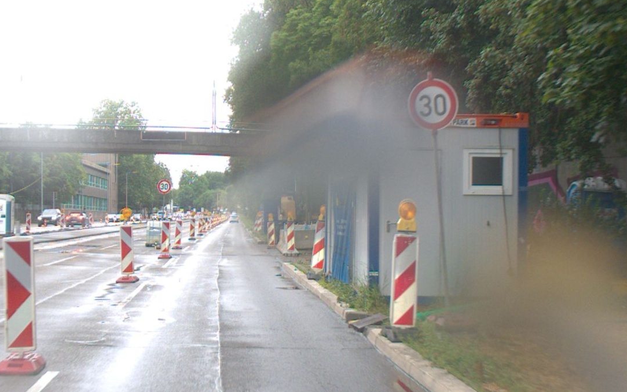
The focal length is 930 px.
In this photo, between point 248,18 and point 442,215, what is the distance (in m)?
54.5

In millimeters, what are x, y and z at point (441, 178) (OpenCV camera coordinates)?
(1944, -252, 14529)

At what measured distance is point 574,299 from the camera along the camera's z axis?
16035 mm

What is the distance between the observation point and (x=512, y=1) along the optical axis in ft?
40.1

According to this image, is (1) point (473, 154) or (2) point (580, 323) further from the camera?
(1) point (473, 154)

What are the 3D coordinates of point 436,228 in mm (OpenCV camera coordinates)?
(1862, 475, 14465)

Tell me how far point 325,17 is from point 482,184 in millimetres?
50421

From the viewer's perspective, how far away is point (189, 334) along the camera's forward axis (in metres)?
11.9

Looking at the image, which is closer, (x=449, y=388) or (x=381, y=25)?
(x=449, y=388)

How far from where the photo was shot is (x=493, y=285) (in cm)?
1458

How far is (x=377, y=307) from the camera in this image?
45.8 ft

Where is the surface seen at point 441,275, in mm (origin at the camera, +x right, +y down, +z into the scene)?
(1947, 1163, 14457)

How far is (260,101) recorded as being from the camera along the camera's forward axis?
6509 centimetres

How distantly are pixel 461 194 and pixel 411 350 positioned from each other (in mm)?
4804

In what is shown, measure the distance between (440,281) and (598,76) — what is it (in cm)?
454

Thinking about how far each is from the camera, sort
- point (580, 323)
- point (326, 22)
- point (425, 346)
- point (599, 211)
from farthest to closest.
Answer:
point (326, 22)
point (599, 211)
point (580, 323)
point (425, 346)

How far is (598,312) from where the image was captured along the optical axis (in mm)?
13833

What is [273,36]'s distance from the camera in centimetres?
6432

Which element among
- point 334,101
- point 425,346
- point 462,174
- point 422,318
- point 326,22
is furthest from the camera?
point 326,22

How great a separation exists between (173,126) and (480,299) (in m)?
42.4

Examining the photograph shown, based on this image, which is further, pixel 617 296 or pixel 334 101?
pixel 334 101

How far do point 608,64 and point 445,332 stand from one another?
335cm

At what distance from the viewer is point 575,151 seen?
16.0m
